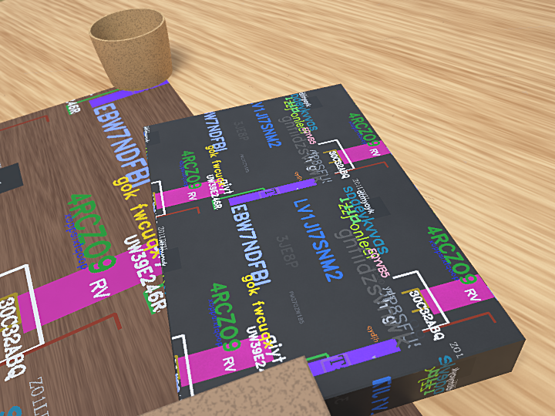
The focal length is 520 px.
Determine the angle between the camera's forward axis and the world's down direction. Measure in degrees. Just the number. 47
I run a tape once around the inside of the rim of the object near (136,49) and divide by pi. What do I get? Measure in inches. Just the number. 2.5
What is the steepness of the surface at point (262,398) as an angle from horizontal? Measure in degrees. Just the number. 0
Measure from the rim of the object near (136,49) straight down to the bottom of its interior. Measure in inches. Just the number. 1.9
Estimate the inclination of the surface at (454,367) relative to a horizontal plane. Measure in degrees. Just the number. 90
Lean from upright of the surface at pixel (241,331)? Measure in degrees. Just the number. 90
